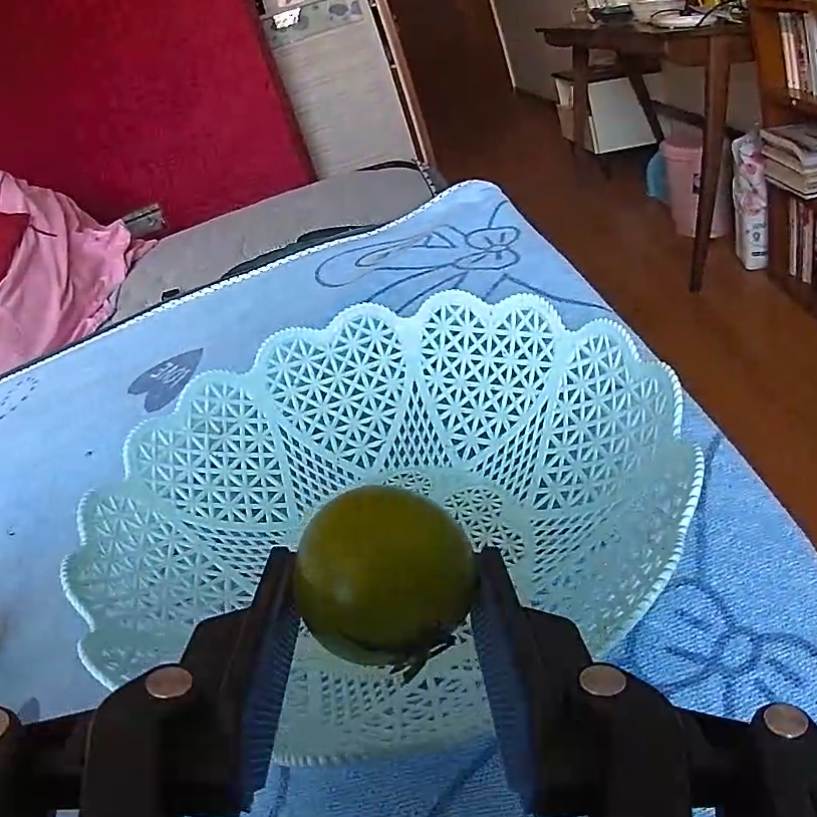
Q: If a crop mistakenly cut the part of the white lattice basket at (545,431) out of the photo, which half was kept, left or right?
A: Left.
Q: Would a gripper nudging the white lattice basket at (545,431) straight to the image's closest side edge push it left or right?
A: Right.
